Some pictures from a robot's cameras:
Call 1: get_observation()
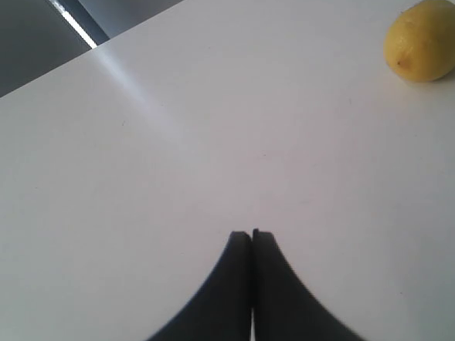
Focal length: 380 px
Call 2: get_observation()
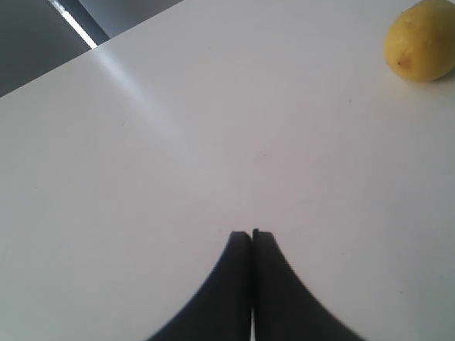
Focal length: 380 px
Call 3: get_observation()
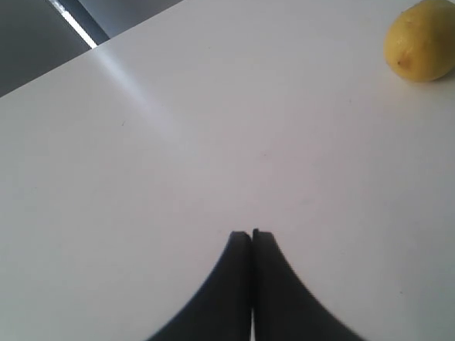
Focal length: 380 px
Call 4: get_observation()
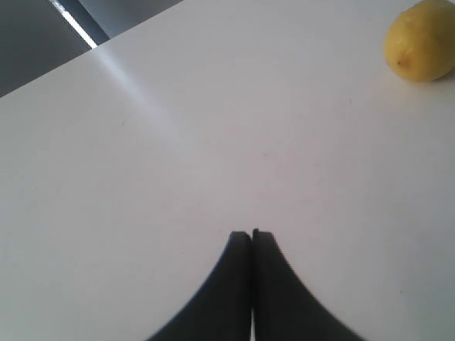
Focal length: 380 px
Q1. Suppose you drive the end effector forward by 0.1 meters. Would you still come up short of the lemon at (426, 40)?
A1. yes

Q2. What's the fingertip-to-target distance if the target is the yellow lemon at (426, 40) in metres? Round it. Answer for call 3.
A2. 0.22

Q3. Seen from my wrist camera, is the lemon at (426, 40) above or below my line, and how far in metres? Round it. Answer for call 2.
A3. 0.05 up

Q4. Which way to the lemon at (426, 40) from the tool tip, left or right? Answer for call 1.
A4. right

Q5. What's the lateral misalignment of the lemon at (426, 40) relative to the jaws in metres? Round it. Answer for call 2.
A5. 0.12 to the right

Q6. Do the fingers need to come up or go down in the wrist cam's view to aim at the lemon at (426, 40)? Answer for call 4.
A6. up

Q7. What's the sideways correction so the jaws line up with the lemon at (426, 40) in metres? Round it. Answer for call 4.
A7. 0.12 to the right

